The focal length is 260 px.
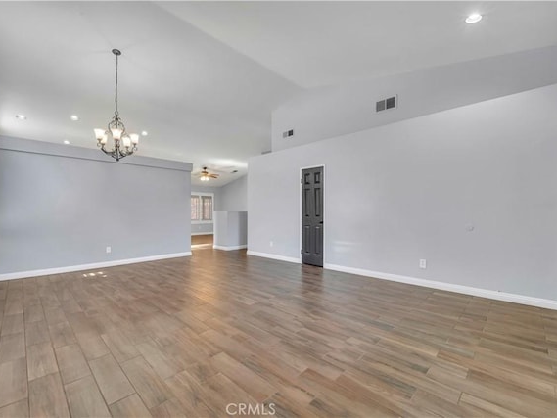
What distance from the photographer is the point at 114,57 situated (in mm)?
4137

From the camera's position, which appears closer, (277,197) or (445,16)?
(445,16)

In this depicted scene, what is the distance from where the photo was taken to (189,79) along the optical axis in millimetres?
4877

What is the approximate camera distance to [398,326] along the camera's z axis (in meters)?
2.68

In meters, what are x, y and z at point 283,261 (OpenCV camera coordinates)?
(0.10, 1.21, 6.01)

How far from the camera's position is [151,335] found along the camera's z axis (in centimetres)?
240

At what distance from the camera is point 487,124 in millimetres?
3562

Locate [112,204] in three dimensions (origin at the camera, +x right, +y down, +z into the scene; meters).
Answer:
(-3.57, -0.10, 5.47)

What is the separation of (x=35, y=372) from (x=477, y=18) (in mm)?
5158

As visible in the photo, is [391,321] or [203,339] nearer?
[203,339]

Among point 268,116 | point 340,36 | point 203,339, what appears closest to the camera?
point 203,339

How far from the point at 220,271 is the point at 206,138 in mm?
4768

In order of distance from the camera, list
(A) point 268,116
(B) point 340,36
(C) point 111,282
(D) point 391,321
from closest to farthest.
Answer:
(D) point 391,321
(B) point 340,36
(C) point 111,282
(A) point 268,116

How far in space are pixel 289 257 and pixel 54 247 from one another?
463cm

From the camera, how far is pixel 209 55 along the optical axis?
4184mm

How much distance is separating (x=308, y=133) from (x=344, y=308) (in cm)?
425

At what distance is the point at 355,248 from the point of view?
4.87m

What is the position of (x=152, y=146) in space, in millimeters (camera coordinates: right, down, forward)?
(-4153, -2050, 8427)

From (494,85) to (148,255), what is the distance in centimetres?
711

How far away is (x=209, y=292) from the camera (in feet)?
12.2

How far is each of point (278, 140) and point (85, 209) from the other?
457 cm

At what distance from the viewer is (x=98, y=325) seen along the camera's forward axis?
2600 mm

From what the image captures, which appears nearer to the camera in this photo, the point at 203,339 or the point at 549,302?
the point at 203,339
